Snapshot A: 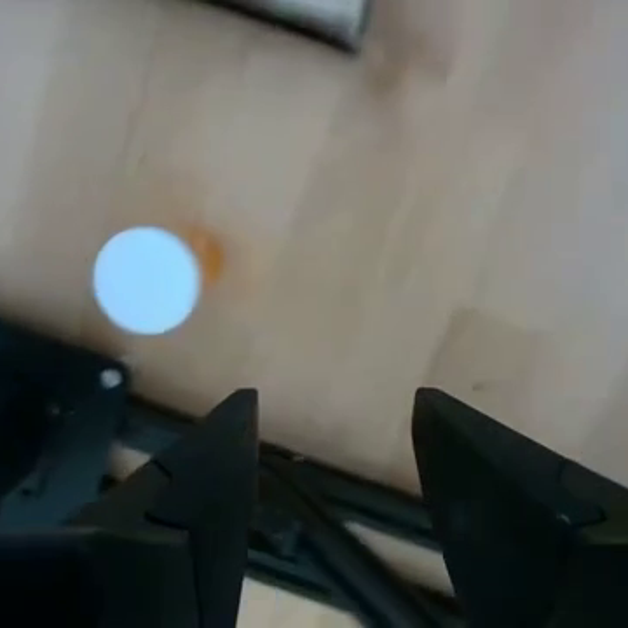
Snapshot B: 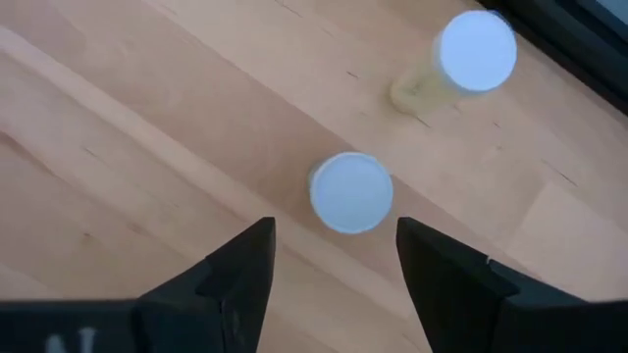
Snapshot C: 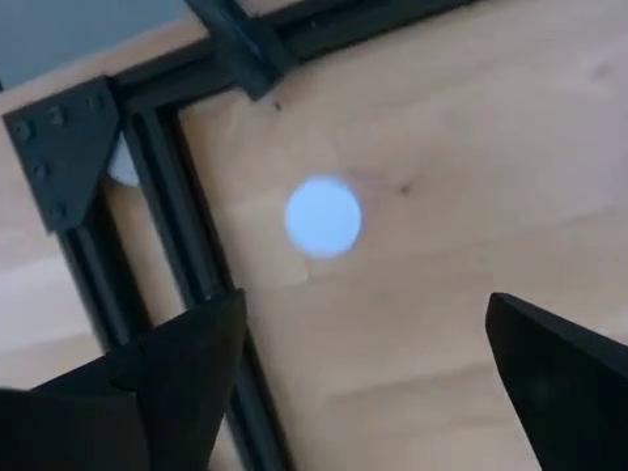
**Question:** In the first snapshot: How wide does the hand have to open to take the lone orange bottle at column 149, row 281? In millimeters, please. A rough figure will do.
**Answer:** 44 millimeters

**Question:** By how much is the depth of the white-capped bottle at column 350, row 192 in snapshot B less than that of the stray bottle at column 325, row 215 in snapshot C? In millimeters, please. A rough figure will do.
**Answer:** 41 millimeters

